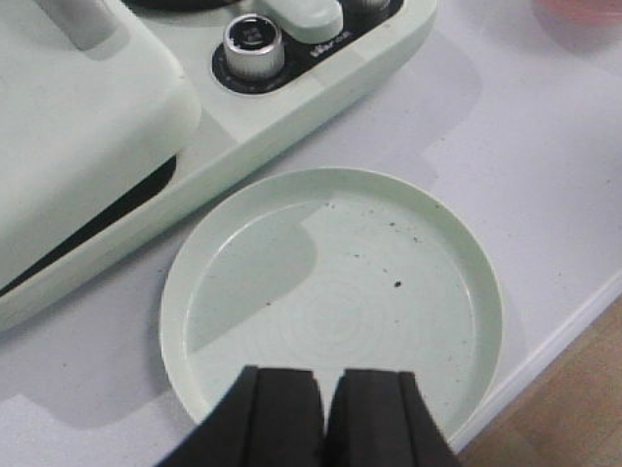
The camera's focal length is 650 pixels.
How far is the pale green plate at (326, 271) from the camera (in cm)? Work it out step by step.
Physical span ~ 18.5 cm
Opposite edges: (165, 288), (501, 309)
Apparent span = sqrt((501 - 165)**2 + (309 - 288)**2) = 337 px
Distance from the camera = focal length * physical span / apparent span = 650 * 18.5 / 337 = 35.7 cm
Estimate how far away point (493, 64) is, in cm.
46.4
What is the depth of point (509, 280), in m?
0.384
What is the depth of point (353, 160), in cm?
42.5
